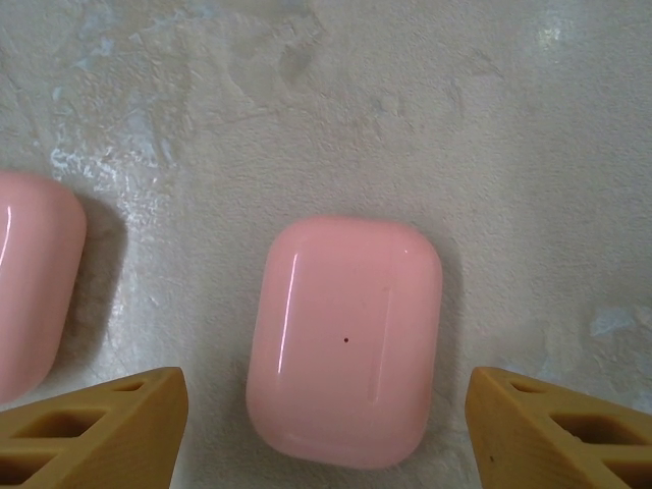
Is pixel column 108, row 467 further away from the camera than pixel column 418, row 426? (Y/N)
=> N.
How far from the camera would you say pixel column 289, row 58 is?
=> It's about 12 centimeters away.
Does the camera see pixel column 442, row 230 at a greater distance than pixel column 498, row 385? (Y/N)
=> Y.
What's the distance between pixel column 108, row 467 and pixel column 498, row 385?
=> Around 7 centimeters.
Any idea how far pixel column 282, row 103 is from pixel column 418, row 426?
=> I get 10 centimeters.
